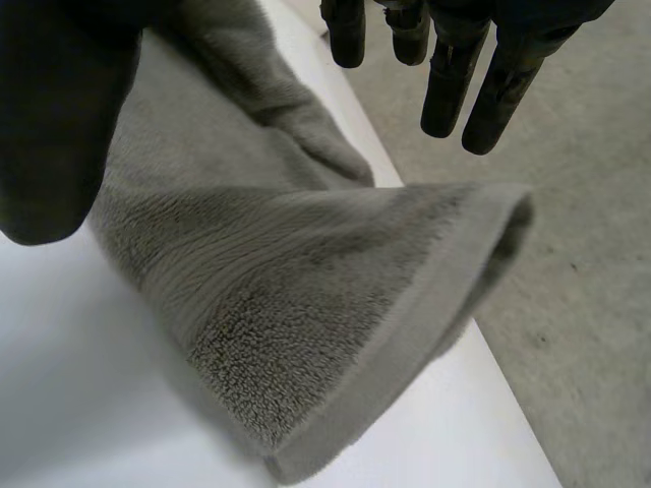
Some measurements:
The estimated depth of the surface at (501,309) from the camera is sixty-four centimetres.
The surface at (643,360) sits fifty-three centimetres from the camera.
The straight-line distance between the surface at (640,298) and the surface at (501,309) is eighteen centimetres.
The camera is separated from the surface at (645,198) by fifty-five centimetres.
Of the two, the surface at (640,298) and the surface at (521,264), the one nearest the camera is the surface at (640,298).
